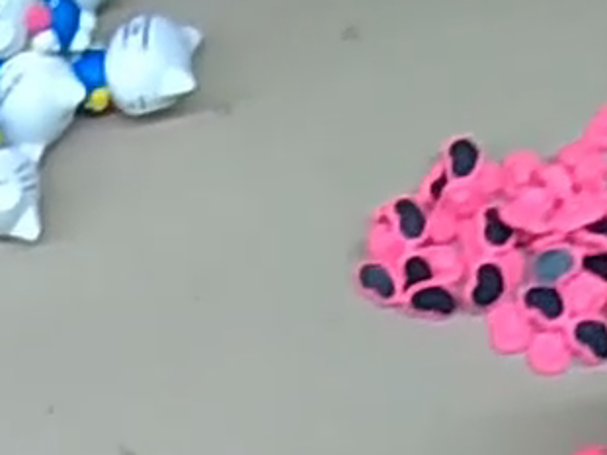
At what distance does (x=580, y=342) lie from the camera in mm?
304

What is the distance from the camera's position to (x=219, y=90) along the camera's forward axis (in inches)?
13.20

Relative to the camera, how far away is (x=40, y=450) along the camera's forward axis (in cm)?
29.6

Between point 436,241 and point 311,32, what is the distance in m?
0.07

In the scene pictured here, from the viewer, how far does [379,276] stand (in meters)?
0.31

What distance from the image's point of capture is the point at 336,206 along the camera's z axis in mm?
320

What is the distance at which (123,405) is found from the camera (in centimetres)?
30.0

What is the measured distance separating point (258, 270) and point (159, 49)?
0.06 m

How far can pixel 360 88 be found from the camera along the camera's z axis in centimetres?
33.6

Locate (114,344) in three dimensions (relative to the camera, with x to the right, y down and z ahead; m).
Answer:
(-0.043, 0.027, 0.304)

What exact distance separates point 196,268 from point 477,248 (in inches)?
2.54

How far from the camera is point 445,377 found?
304 millimetres

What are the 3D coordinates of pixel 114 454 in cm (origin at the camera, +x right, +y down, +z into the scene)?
(-4.2, 5.0, 29.5)

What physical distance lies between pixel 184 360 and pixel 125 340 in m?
0.01

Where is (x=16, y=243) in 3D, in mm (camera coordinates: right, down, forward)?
(-68, 4, 312)

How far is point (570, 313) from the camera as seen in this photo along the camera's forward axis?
305 mm

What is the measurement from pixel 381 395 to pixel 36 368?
0.258 ft
